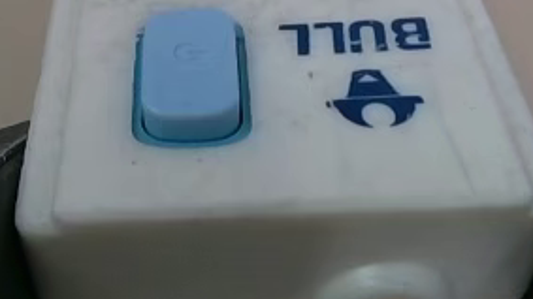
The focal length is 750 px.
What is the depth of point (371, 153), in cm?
7.4
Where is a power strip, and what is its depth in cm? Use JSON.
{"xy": [287, 140], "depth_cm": 7.6}
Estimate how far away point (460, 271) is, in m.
0.08
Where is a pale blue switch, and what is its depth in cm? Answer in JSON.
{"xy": [191, 98], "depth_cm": 7.6}
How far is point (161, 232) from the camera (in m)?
0.07
